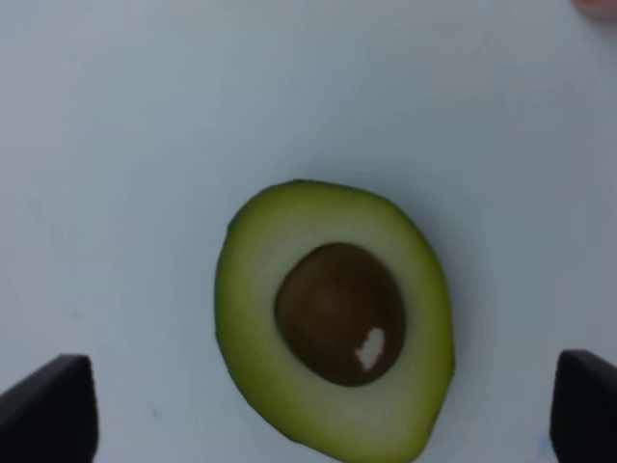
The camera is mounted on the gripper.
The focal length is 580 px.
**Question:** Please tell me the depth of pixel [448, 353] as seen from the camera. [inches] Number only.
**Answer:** 6.8

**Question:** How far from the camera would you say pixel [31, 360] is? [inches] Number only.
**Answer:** 8.2

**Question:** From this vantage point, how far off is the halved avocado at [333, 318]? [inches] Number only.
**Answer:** 6.1

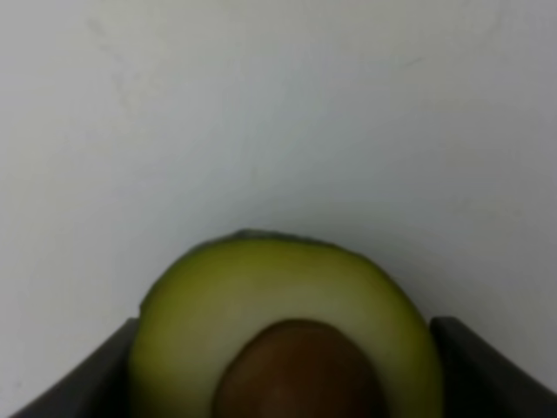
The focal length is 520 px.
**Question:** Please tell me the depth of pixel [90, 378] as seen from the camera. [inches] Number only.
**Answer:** 3.9

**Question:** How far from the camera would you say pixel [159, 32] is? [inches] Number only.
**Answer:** 5.1

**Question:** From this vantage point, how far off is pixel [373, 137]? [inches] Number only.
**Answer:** 5.1

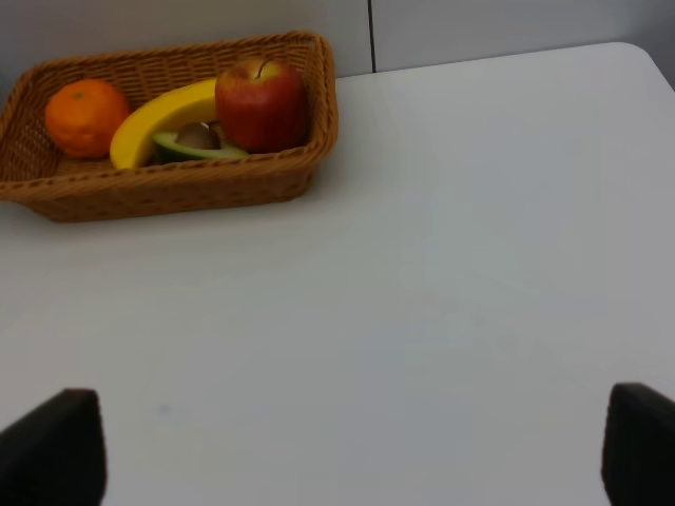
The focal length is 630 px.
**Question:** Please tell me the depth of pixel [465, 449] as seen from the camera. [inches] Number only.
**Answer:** 15.1

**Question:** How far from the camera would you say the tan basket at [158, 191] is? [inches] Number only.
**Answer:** 19.9

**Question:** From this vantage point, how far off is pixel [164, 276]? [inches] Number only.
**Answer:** 19.9

